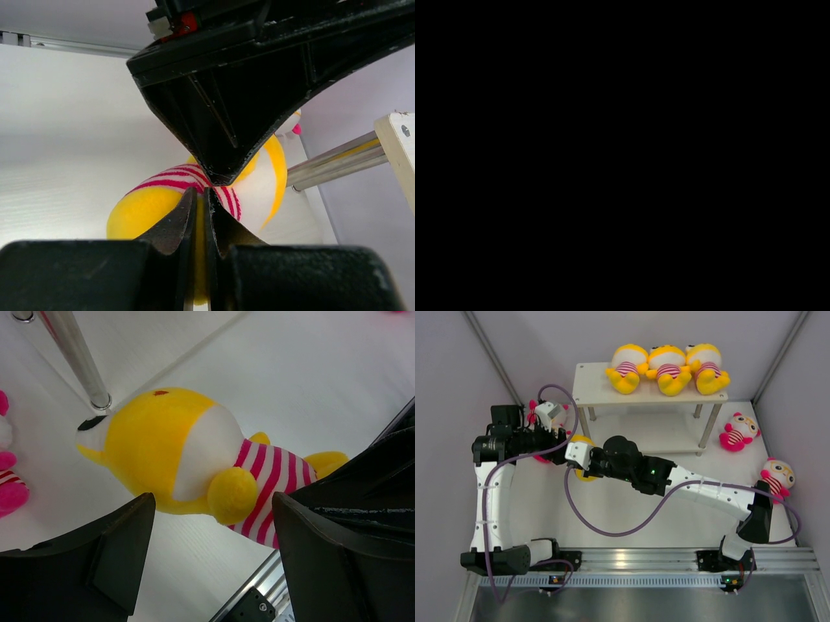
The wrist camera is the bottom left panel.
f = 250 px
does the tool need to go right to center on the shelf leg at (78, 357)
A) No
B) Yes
A
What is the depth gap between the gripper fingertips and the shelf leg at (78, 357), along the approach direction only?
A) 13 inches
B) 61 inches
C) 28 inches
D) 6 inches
D
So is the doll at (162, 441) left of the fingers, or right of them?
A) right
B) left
B
